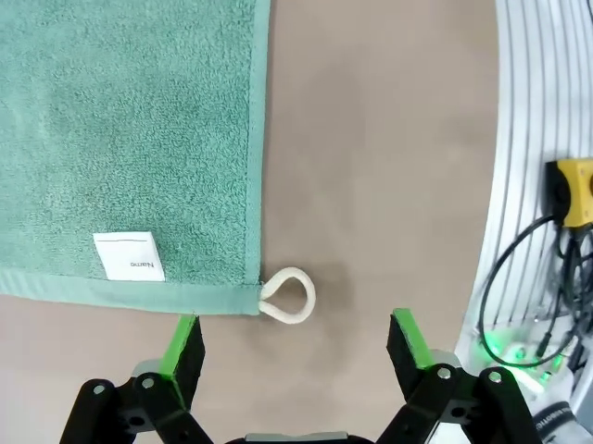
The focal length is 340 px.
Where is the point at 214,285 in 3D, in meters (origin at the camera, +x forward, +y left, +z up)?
(0.171, 0.043, -0.030)

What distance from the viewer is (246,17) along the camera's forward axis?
0.14m

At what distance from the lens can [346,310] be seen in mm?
184

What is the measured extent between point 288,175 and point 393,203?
0.189 ft

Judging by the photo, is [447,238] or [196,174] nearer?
[196,174]

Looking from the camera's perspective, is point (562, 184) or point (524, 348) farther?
point (524, 348)

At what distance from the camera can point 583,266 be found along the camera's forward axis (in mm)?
347

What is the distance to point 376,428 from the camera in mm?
213

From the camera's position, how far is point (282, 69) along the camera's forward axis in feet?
0.49

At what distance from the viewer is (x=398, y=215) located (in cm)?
17.5

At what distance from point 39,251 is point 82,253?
0.03m

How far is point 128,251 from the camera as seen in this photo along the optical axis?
16.1 centimetres

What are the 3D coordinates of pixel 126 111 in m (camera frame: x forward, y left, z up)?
(0.145, 0.084, 0.058)

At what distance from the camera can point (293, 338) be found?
0.18 meters

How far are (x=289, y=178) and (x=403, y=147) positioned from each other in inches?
2.45

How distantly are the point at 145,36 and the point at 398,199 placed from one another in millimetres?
157
